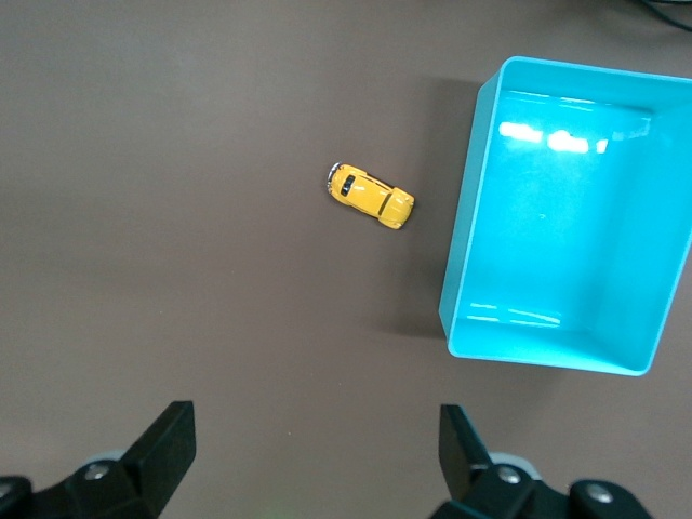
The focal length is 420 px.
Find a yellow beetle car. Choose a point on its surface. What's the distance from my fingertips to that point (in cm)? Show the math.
Where the fingertips would meet: at (321, 413), depth ≈ 16.4 cm
Yellow beetle car: at (351, 186), depth ≈ 50.3 cm
Ahead = object depth - fingertip depth = 50.3 - 16.4 = 33.9 cm
Right of the fingertips ≈ 1.5 cm
Down from the fingertips ≈ -14.9 cm
Straight-line distance = √(ahead² + right² + down²) = √(33.9² + 1.5² + (-14.9)²) = 37.1 cm
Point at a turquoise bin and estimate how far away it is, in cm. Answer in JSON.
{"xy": [573, 226], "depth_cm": 54.4}
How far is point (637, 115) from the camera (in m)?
0.51
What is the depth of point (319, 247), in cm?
55.1
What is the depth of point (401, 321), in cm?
57.6
